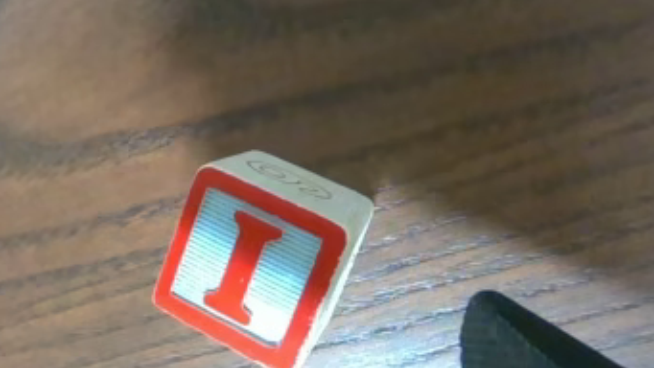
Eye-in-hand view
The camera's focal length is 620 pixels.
1. Tell me the distance from the camera to point (x=12, y=238). Measure in centimetres. Digits only.
15.7
2. Tell me the distance from the camera to point (x=271, y=10). Measure in centimetres. Digits only.
13.5
3. Tell me the distance from the camera to point (x=307, y=77). Measure in centimetres. Digits only.
13.6
4. Tell me the distance from the camera to point (x=340, y=117). Measure in centimetres. Digits only.
13.6
5. Tell me the distance from the camera to point (x=576, y=192). Measure in centimetres. Digits only.
12.8
